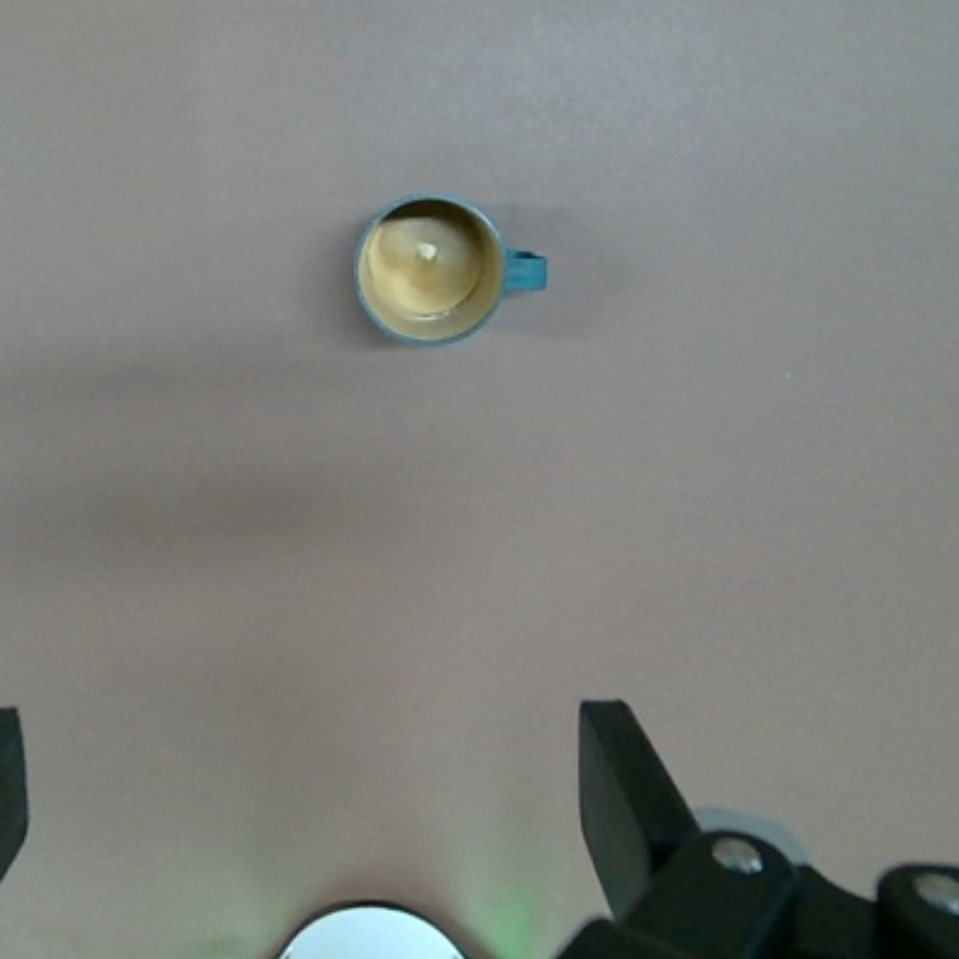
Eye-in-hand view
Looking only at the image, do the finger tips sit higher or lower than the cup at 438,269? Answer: lower
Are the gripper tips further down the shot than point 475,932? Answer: no
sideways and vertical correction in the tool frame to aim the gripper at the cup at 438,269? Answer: right: 6.0 centimeters, then up: 7.7 centimeters
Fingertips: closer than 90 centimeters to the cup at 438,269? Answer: yes
